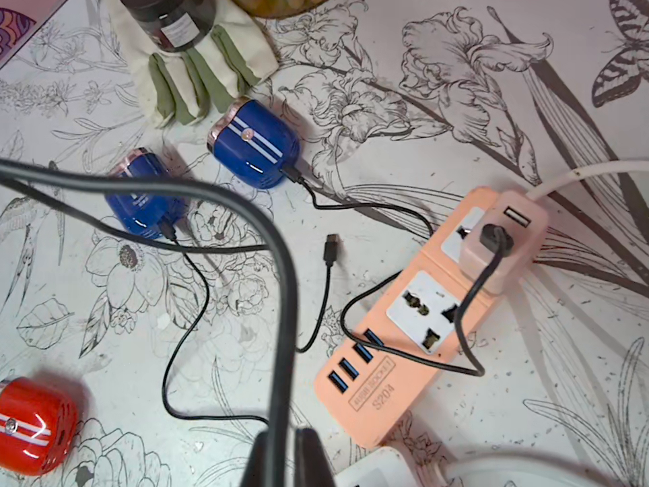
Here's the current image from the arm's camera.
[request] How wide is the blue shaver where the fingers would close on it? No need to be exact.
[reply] 68 millimetres
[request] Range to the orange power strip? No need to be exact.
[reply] 266 millimetres
